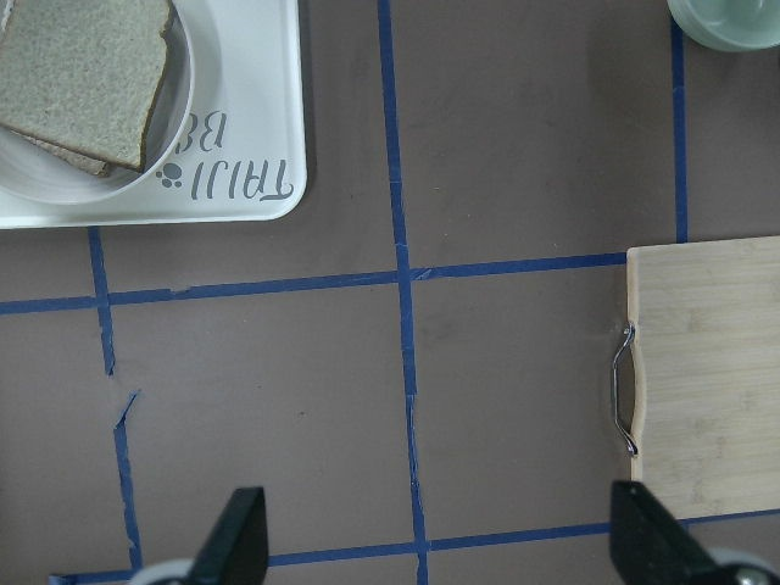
Compared with the fingertips, the bread at (82,61) sits off to the side by 229 mm to the left.
On the wrist cam picture, the bread at (82,61) is away from where the fingers aim, vertically, by 192 mm up.
The remaining forward travel before the fingers are even with the bread at (82,61) is 255 mm.
